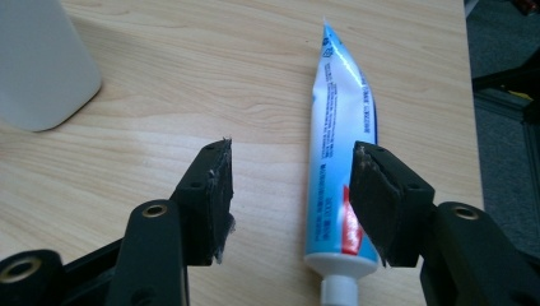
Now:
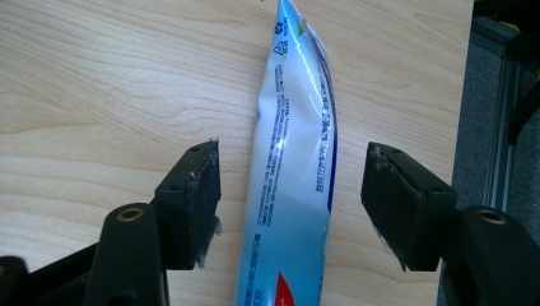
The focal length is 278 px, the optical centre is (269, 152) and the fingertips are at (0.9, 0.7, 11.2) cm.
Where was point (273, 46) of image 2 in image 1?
[321, 54]
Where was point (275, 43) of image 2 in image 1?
[323, 51]
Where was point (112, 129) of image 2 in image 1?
[205, 115]
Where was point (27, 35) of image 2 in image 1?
[151, 63]
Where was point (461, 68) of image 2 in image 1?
[466, 78]
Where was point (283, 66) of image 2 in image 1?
[330, 63]
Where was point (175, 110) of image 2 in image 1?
[249, 104]
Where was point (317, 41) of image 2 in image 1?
[351, 55]
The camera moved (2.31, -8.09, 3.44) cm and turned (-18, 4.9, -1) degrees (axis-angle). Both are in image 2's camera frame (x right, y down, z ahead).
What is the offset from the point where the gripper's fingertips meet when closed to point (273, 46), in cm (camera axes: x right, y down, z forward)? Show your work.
In image 1: (321, 54)
Lens distortion: small
Corrected for the turn = (321, 54) rotated by (18, -4.9, 1) degrees = (307, -57)
Parallax in y = -57 - 46 = -103 px
Pixels from centre = -57 - 152 = -209 px
Depth = (focal length * move down - pixels from centre * move ahead) / parallax = (278 * (-8.09) - (-209) * 3.44) / (-103) = (-2249.02 - (-718.96)) / (-103) = -1530.06 / (-103) = 14.9 cm
Right of the camera = (x - centre x) * depth / focal length = (273 - 269) * 14.9 / 278 = 0.2 cm
Down from the camera = (y - centre y) * depth / focal length = (46 - 152) * 14.9 / 278 = -5.7 cm
Offset = (right, down, depth) - fingertips = (0.2, -5.7, 14.9) - (0.9, 0.7, 11.2) = (-0.7, -6.4, 3.7) cm
Between the fingers? no
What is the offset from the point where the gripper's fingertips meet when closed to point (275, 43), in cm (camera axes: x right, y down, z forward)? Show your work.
In image 1: (323, 51)
Lens distortion: small
Corrected for the turn = (323, 51) rotated by (18, -4.9, 1) degrees = (309, -61)
Parallax in y = -61 - 43 = -104 px
Pixels from centre = -61 - 152 = -213 px
Depth = (focal length * move down - pixels from centre * move ahead) / parallax = (278 * (-8.09) - (-213) * 3.44) / (-104) = (-2249.02 - (-732.72)) / (-104) = -1516.3 / (-104) = 14.6 cm
Right of the camera = (x - centre x) * depth / focal length = (275 - 269) * 14.6 / 278 = 0.3 cm
Down from the camera = (y - centre y) * depth / focal length = (43 - 152) * 14.6 / 278 = -5.7 cm
Offset = (right, down, depth) - fingertips = (0.3, -5.7, 14.6) - (0.9, 0.7, 11.2) = (-0.6, -6.4, 3.4) cm
Between the fingers? no
